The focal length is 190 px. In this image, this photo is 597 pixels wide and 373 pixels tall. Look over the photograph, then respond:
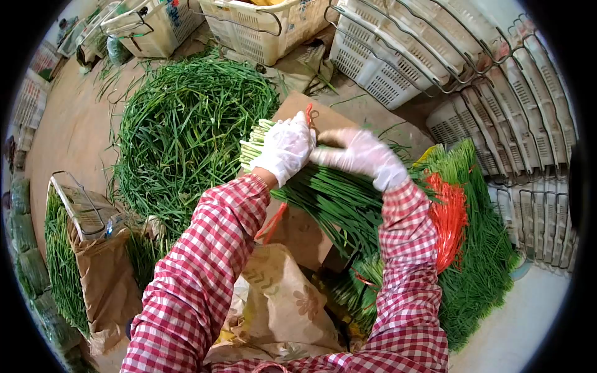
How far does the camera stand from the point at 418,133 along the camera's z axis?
0.790 m

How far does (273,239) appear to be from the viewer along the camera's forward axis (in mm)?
402

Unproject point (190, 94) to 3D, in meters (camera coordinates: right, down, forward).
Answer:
(-0.337, -0.308, 0.506)

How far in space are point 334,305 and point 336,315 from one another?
5.1 centimetres

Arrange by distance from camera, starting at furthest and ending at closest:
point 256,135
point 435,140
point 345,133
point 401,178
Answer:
1. point 435,140
2. point 256,135
3. point 345,133
4. point 401,178

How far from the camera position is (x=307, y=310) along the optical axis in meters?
0.259

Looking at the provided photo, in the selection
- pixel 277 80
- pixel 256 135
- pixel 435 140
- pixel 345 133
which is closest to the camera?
pixel 345 133

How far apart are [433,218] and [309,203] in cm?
40.6

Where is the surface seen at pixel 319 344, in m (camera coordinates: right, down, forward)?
(0.046, 0.275, 0.251)

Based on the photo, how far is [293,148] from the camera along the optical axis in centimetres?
31.0

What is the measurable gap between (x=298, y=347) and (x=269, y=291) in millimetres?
110

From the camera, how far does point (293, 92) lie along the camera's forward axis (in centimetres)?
45.1

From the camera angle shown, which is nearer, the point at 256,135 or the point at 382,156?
the point at 382,156

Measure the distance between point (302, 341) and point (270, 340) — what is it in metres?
0.052

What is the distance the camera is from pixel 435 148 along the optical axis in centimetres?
72.4

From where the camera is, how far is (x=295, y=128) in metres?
0.329

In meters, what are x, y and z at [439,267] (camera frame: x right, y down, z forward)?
(0.451, 0.244, 0.418)

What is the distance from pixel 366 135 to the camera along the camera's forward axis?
0.268 meters

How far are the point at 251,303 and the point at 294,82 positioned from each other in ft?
2.563

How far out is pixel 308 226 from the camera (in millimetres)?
418

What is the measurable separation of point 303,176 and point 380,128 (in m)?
0.601

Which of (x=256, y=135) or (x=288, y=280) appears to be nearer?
(x=288, y=280)

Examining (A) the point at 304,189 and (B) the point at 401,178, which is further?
(A) the point at 304,189
